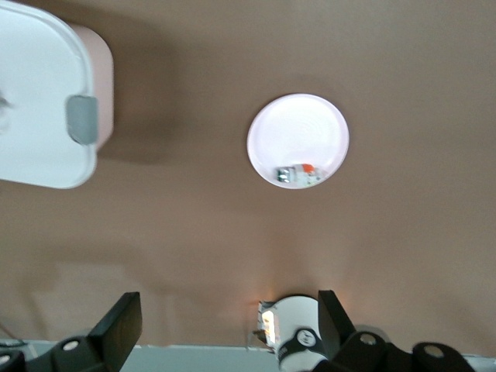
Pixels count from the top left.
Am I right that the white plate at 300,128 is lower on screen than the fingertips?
Nope.
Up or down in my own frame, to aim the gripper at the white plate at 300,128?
Up.
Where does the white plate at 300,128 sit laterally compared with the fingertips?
107 millimeters to the right.
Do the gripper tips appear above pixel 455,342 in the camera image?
Yep.
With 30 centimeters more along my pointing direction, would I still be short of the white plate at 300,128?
yep
